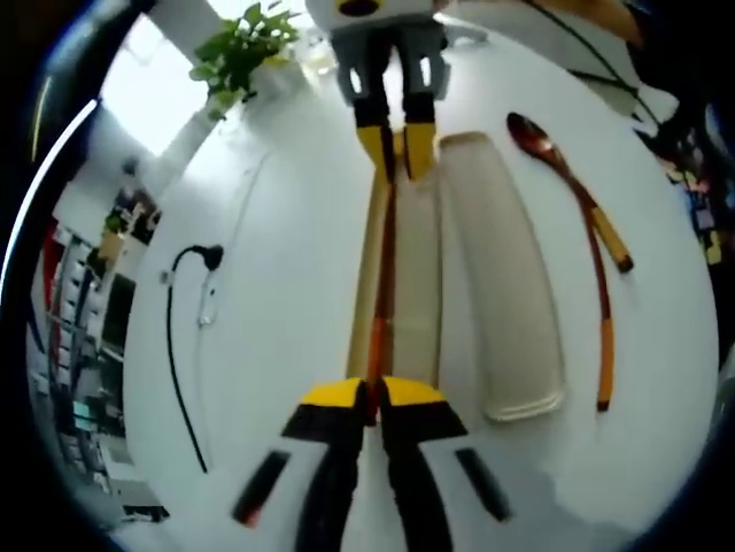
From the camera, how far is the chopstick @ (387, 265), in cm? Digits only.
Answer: 17.1
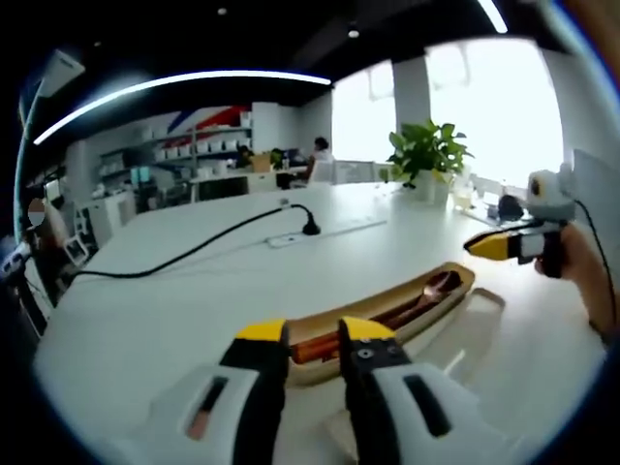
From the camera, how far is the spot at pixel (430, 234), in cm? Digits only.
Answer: 39.2
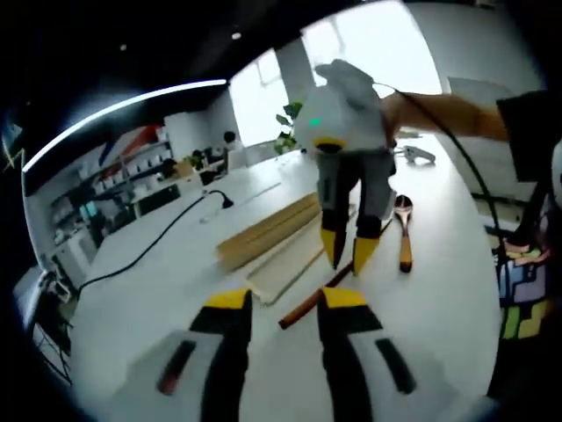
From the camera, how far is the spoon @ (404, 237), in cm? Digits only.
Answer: 19.8
